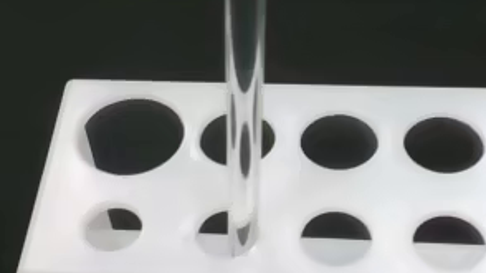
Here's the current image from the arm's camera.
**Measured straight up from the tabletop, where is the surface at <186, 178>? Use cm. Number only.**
8.7

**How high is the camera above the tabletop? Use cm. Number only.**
30.6

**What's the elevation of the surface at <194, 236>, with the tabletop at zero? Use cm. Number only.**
8.7

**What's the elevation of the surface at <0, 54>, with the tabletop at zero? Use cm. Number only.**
0.0

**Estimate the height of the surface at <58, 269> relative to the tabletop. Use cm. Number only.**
8.7

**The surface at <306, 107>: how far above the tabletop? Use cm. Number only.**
8.7

